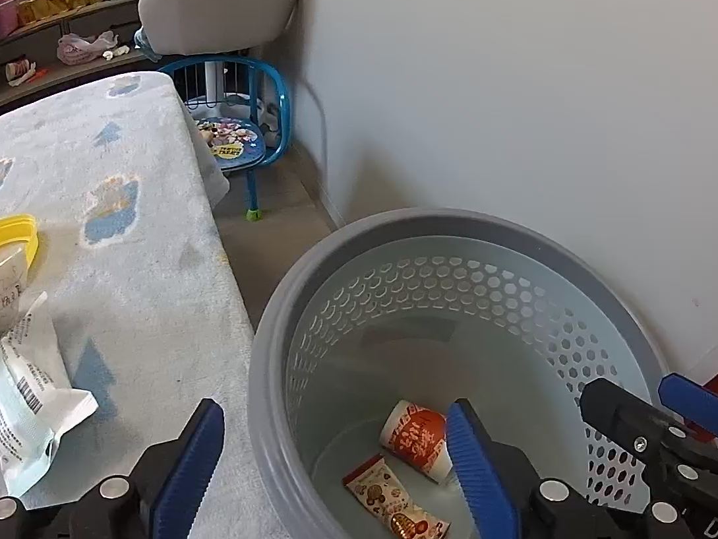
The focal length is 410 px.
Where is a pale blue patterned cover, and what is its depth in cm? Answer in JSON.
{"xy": [122, 272], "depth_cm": 24.0}
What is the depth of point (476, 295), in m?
0.312
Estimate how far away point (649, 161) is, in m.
0.237
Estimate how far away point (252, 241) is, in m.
0.907
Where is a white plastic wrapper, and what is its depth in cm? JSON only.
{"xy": [26, 392], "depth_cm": 14.8}
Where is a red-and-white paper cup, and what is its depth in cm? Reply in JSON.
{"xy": [415, 439], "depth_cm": 37.7}
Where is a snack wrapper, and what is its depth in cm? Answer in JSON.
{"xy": [399, 514], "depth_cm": 35.8}
